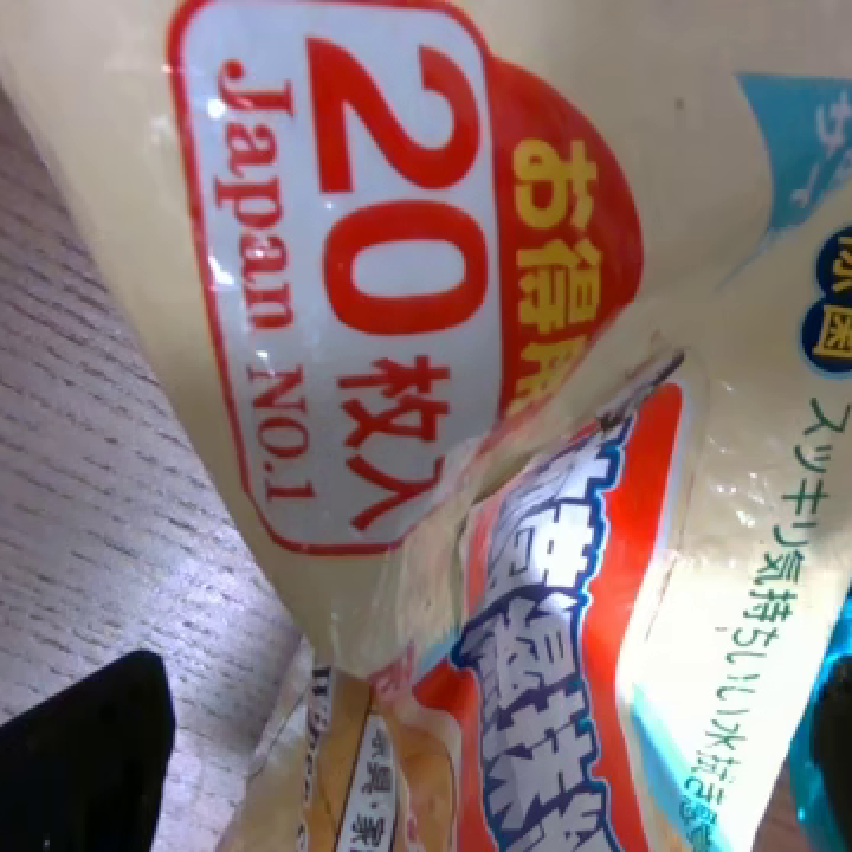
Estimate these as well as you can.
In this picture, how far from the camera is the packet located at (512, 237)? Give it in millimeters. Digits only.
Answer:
53
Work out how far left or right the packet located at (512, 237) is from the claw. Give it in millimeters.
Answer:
right by 3
